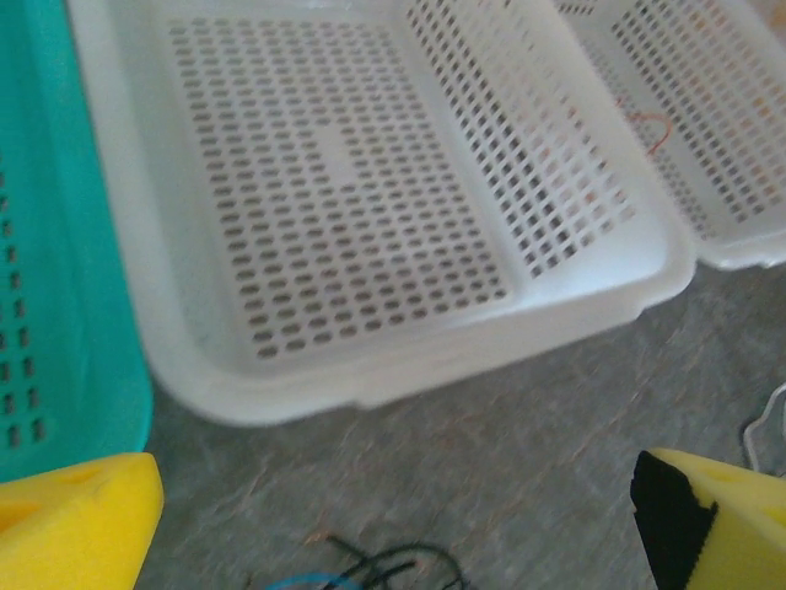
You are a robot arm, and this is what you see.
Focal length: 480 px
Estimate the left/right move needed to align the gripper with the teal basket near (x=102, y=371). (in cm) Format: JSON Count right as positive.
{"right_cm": -8.6}
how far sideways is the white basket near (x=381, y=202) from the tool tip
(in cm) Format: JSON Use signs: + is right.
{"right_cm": -0.9}
